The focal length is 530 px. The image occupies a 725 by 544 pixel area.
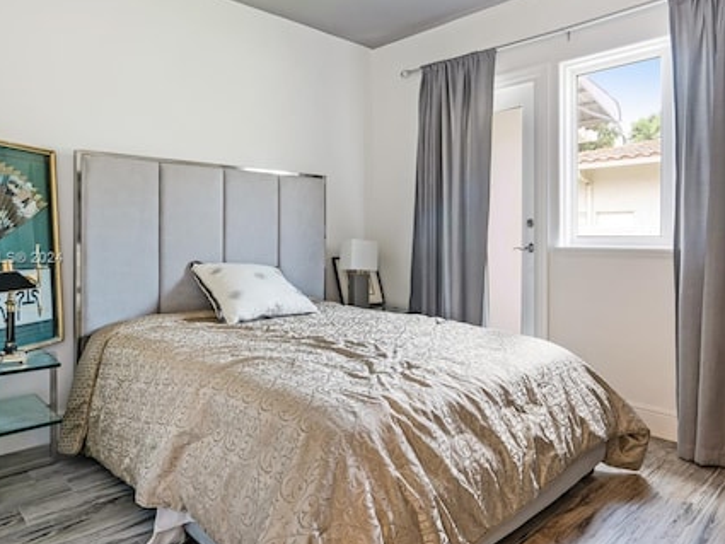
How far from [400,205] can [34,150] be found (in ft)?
7.82

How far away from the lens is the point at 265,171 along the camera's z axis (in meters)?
3.52

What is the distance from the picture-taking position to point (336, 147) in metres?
4.10

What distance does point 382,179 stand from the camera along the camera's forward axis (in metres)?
4.24

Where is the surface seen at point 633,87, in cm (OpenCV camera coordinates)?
(156, -106, 294)

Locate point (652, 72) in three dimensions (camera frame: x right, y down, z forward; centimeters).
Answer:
(163, -112, 286)

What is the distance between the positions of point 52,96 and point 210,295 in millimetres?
1298

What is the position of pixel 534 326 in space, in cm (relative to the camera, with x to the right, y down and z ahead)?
(109, 34, 329)

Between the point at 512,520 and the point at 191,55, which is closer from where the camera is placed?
the point at 512,520

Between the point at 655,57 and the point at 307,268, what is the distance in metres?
2.48

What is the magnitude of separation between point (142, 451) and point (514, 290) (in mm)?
2349

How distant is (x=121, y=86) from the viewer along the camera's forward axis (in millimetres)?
3032

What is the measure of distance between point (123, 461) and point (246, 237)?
1.53m

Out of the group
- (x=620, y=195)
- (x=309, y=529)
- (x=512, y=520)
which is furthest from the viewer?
(x=620, y=195)

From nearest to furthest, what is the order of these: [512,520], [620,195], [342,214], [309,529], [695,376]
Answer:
[309,529] < [512,520] < [695,376] < [620,195] < [342,214]

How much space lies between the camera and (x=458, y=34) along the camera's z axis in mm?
3638

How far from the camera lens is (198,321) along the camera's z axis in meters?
2.81

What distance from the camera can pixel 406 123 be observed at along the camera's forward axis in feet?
13.2

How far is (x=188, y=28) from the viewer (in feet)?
10.7

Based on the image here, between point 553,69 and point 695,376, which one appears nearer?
point 695,376

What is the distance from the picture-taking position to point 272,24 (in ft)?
12.0

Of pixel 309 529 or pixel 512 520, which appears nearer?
pixel 309 529

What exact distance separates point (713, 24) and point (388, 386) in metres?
2.34
